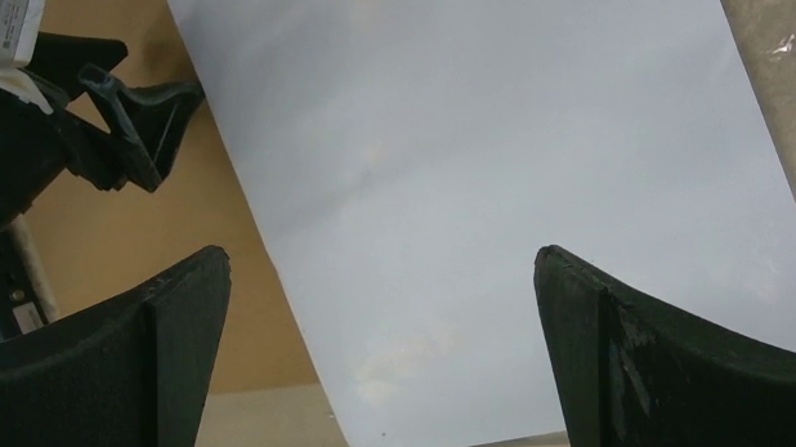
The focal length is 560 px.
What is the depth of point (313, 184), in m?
0.38
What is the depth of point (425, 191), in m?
0.34
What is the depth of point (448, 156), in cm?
33.3
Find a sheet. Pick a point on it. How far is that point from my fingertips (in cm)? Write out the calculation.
Where the fingertips would meet: at (381, 257), depth ≈ 15.0 cm
Sheet: at (459, 41), depth ≈ 31.6 cm
Forward = object depth − fingertip depth = 31.6 − 15.0 = 16.6 cm
Right of the fingertips ≈ 4.2 cm
Down from the fingertips ≈ -10.5 cm
Total distance = √(forward² + right² + down²) = √(16.6² + 4.2² + (-10.5)²) = 20.1 cm
